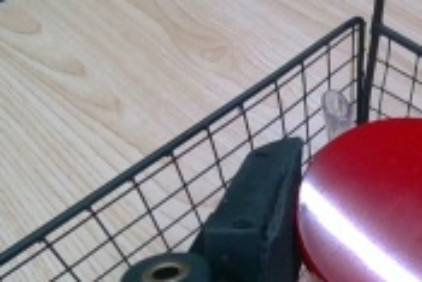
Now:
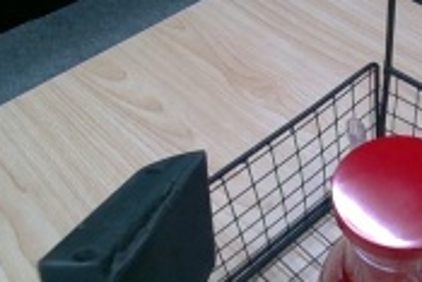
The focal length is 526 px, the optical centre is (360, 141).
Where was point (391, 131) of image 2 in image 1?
[378, 110]
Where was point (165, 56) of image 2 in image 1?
[92, 5]
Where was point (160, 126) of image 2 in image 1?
[80, 94]
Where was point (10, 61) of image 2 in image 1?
out of view
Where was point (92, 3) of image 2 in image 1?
out of view
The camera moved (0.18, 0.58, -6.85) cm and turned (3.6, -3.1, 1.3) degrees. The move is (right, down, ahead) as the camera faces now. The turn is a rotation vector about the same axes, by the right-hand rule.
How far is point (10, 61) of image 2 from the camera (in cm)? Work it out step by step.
In image 1: out of view, so can't triangulate
Depth by eye ≈ 129.1 cm
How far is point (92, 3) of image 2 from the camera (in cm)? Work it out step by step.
In image 1: out of view, so can't triangulate
Depth by eye ≈ 143.4 cm
